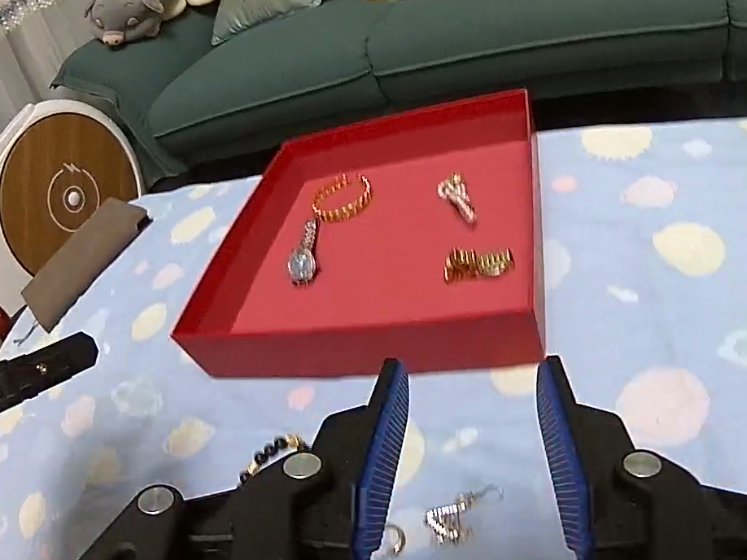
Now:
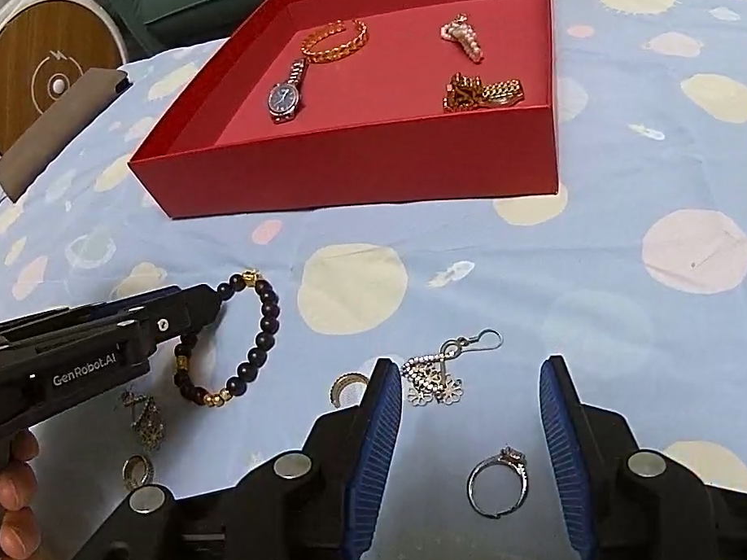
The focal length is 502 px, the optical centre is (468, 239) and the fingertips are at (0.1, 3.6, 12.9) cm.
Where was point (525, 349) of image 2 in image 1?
[521, 501]
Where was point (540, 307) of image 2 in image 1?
[533, 465]
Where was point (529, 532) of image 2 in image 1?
out of view
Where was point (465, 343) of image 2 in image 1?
[473, 497]
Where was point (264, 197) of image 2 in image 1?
[295, 366]
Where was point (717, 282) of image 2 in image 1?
[678, 433]
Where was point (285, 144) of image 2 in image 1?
[312, 338]
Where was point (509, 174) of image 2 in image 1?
[504, 347]
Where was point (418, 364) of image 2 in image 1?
[437, 515]
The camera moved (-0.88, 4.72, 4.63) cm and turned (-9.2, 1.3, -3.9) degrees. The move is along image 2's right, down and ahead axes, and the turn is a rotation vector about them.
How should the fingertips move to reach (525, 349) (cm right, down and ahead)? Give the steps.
Same point in image 1: (521, 501)
Lens distortion: too large to triangulate
Depth ≈ 18.1 cm
Right of the camera = (x - centre x) × depth / focal length = (525 - 468) × 18.1 / 502 = 2.1 cm
Down from the camera = (y - centre y) × depth / focal length = (349 - 239) × 18.1 / 502 = 4.0 cm
From the fingertips = (right, down, depth) - fingertips = (2.1, 4.0, 18.1) - (0.1, 3.6, 12.9) = (2.0, 0.4, 5.2) cm
Between the fingers? no
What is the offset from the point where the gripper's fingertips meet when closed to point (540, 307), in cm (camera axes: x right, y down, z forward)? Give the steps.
Same point in image 1: (533, 465)
Lens distortion: too large to triangulate
Depth ≈ 19.1 cm
Right of the camera = (x - centre x) × depth / focal length = (540 - 468) × 19.1 / 502 = 2.7 cm
Down from the camera = (y - centre y) × depth / focal length = (307 - 239) × 19.1 / 502 = 2.6 cm
From the fingertips = (right, down, depth) - fingertips = (2.7, 2.6, 19.1) - (0.1, 3.6, 12.9) = (2.6, -1.0, 6.2) cm
Between the fingers? no
